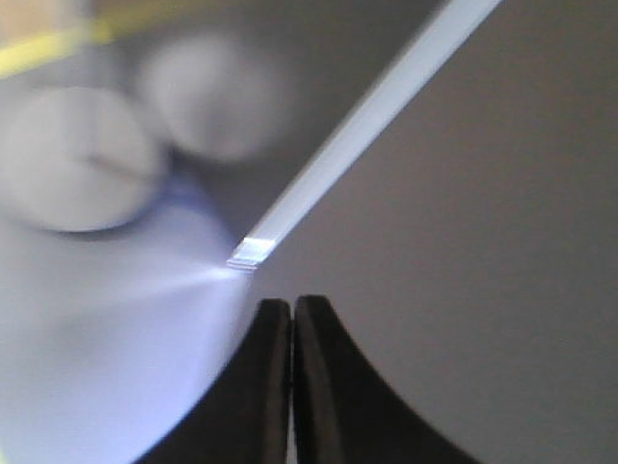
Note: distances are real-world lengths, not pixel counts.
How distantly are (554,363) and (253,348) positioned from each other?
1.209 feet

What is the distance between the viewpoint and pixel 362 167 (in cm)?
59.6

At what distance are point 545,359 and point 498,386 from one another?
0.171 feet

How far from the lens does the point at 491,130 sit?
473mm

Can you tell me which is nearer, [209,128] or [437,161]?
[437,161]

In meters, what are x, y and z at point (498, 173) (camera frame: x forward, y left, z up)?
(0.475, -0.148, 0.046)

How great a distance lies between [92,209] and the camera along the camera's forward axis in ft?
3.352

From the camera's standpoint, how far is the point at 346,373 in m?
0.089

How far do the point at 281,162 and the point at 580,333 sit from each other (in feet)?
1.371

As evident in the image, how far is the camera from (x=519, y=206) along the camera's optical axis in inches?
17.91

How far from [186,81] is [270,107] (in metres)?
0.153

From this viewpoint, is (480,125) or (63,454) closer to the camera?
(480,125)

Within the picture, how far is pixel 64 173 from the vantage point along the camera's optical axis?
102.2cm

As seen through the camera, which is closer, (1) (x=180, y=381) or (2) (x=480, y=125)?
(2) (x=480, y=125)

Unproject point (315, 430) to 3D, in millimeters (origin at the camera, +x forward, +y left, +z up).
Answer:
(79, -1, -25)

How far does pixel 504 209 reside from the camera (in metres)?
0.471

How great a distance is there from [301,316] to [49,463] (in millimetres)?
960

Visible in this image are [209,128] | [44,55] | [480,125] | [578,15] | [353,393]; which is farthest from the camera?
[44,55]

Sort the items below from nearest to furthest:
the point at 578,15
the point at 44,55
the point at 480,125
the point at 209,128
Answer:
the point at 578,15 → the point at 480,125 → the point at 209,128 → the point at 44,55

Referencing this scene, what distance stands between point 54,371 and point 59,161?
13.93 inches

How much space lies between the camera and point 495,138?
46.9 centimetres

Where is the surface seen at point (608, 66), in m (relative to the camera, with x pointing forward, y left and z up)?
(0.387, -0.190, 0.105)

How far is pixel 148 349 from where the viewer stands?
1.063 meters
